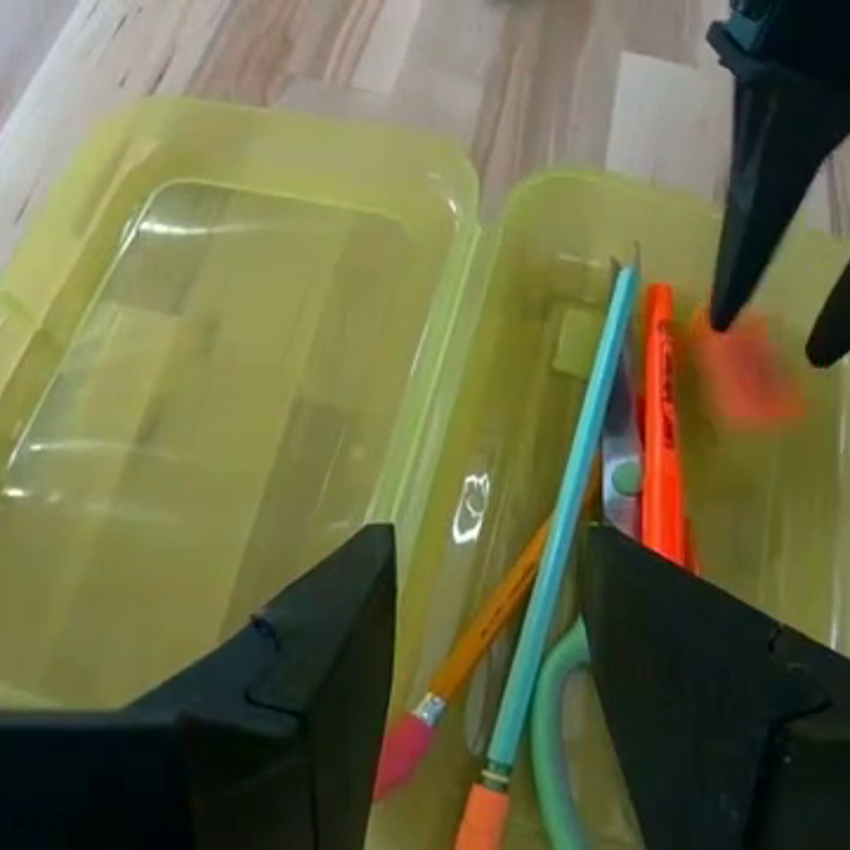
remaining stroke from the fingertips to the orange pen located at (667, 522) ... 10.0 cm
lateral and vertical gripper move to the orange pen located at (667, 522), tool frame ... Right: 5.6 cm, down: 4.3 cm
